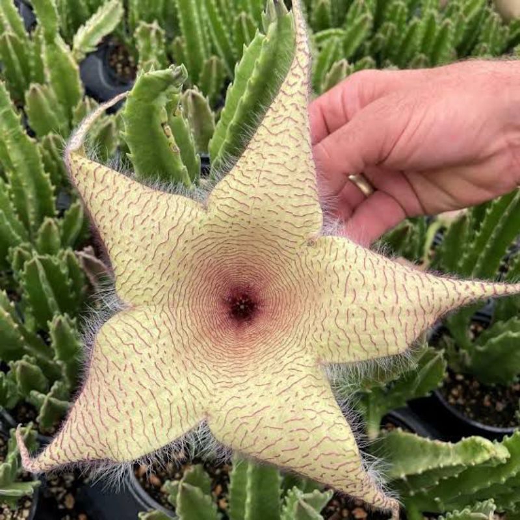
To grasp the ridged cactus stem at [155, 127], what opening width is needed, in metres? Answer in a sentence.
The real width of the ridged cactus stem at [155, 127] is roughly 0.03m.
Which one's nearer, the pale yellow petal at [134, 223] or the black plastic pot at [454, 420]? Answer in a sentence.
In the comparison between the pale yellow petal at [134, 223] and the black plastic pot at [454, 420], the closer to the camera is the pale yellow petal.
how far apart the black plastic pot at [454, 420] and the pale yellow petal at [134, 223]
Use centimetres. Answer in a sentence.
From the black plastic pot at [454, 420] to the pale yellow petal at [134, 223] it is 44cm.
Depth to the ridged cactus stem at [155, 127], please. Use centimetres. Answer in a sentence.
Seen from the camera, the ridged cactus stem at [155, 127] lies at a depth of 62cm.
